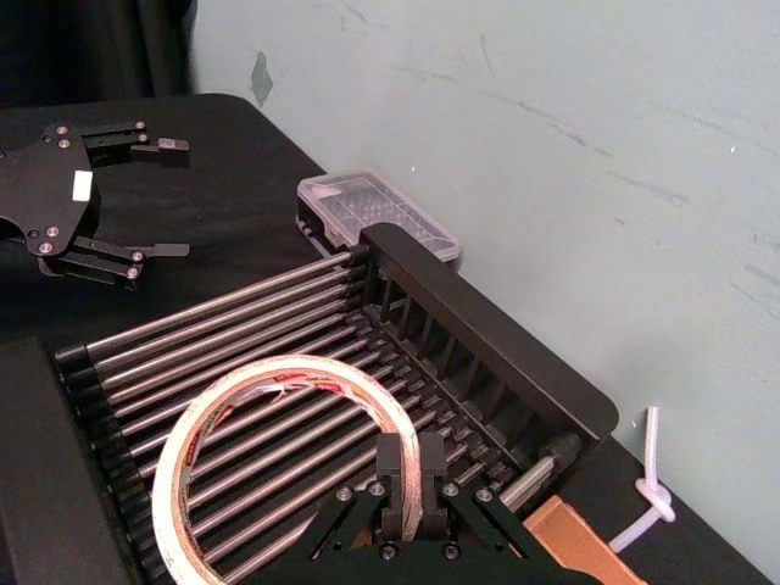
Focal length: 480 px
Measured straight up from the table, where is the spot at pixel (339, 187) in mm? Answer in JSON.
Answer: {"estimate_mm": 50}
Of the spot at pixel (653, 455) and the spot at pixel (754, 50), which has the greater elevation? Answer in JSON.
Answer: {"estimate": "spot at pixel (754, 50)"}
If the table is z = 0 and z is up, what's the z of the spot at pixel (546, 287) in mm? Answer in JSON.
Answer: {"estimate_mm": 63}
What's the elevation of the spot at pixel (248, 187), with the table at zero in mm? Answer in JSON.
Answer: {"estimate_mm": 0}
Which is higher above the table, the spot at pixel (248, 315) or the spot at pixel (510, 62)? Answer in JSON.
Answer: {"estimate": "spot at pixel (510, 62)"}
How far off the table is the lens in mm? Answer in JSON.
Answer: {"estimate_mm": 288}
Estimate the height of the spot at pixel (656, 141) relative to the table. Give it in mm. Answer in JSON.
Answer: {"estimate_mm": 195}
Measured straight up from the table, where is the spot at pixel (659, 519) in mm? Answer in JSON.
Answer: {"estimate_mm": 0}
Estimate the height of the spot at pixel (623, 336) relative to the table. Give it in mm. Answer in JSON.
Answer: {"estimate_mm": 70}
